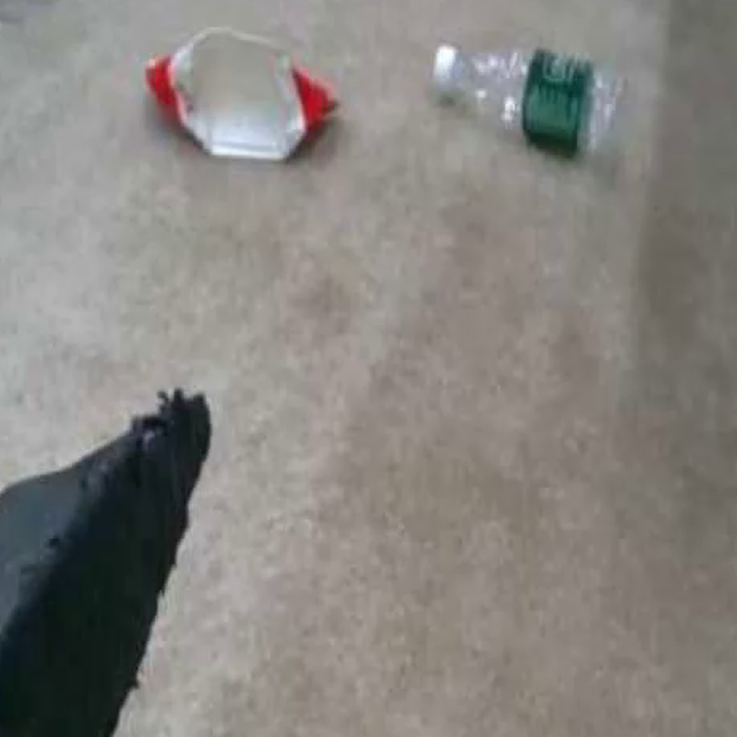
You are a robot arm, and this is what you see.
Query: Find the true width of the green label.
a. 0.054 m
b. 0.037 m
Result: a
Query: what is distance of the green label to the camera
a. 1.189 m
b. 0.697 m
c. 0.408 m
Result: b
